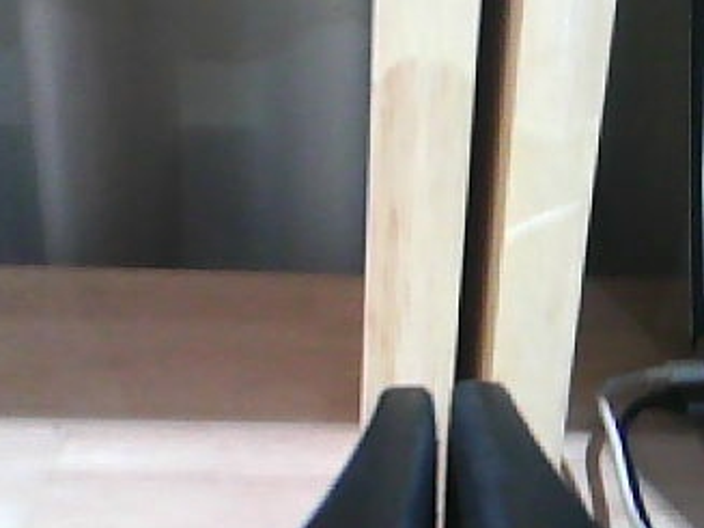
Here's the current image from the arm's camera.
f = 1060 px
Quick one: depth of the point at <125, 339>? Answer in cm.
Around 46.9 centimetres.
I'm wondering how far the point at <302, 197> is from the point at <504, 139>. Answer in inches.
Around 14.9 inches.
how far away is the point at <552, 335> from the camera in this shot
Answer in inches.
Around 8.4 inches.
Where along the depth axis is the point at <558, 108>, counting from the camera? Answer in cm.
Around 19.7 centimetres.
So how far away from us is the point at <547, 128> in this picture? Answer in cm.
Around 19.9 centimetres.
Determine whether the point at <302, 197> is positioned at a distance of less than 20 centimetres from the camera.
Nope.
